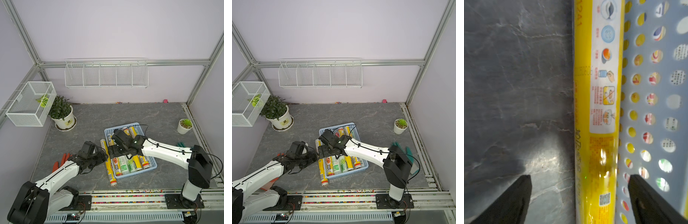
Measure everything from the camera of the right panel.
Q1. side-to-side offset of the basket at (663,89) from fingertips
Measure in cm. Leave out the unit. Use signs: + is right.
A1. 6.1

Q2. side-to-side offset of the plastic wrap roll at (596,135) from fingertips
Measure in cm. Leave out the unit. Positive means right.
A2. 1.5

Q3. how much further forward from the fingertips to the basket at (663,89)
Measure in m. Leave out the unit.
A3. 0.023

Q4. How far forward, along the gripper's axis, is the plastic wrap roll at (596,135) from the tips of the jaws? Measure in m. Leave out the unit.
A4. 0.014

